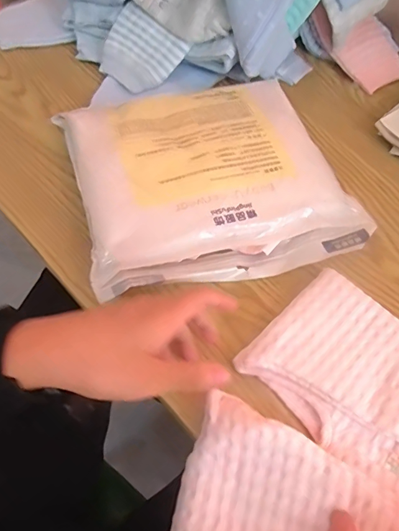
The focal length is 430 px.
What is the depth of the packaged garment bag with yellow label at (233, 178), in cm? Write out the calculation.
Opposite edges: (91, 268), (375, 222)
Real size ≈ 31.3 cm
Size in the image = sqrt((375 - 91)^2 + (268 - 222)^2) = 288 px
Distance = focal length * real size / size in the image = 430 * 31.3 / 288 = 46.7 cm
